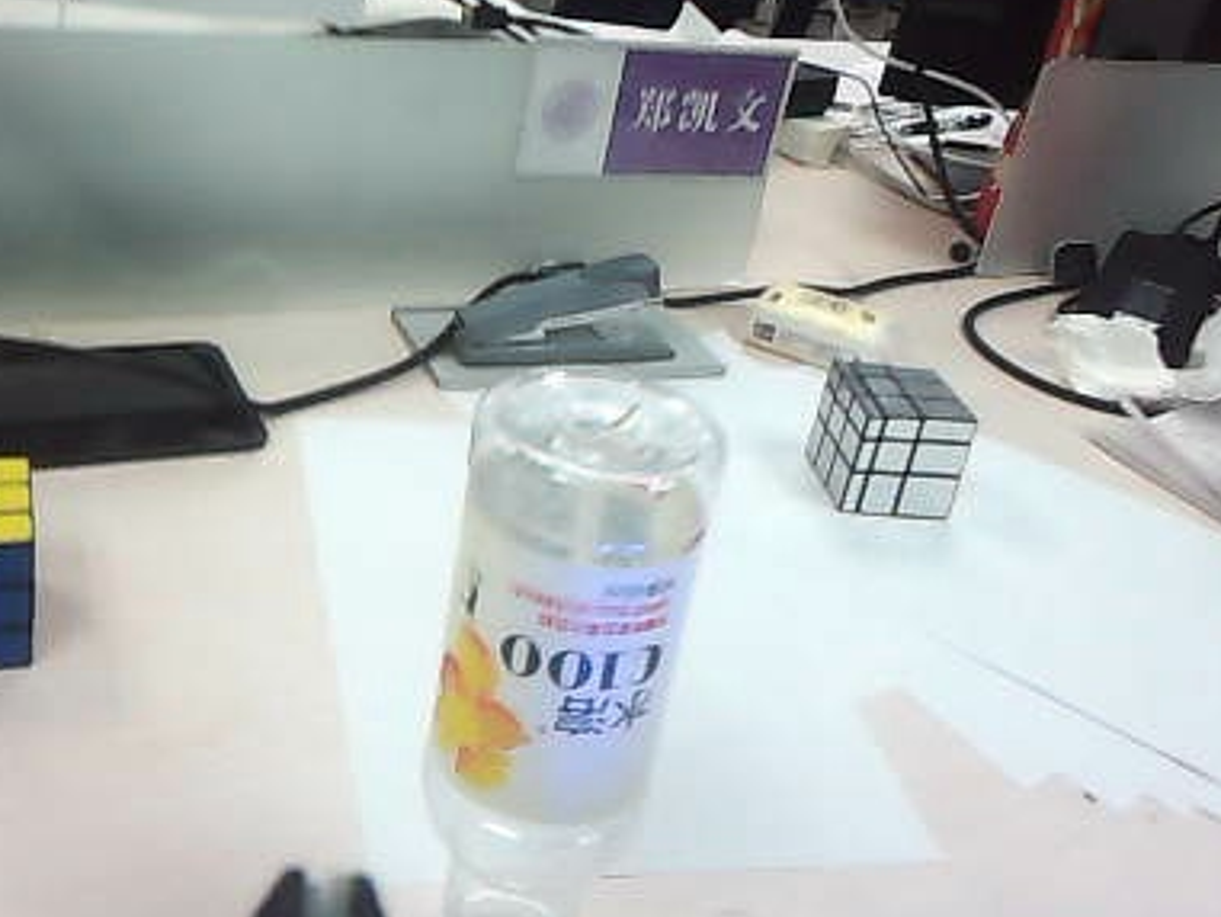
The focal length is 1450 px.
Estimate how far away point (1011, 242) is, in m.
1.075
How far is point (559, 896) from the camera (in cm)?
41.4
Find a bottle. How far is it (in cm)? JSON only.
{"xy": [591, 469], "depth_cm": 34.9}
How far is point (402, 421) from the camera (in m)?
0.753
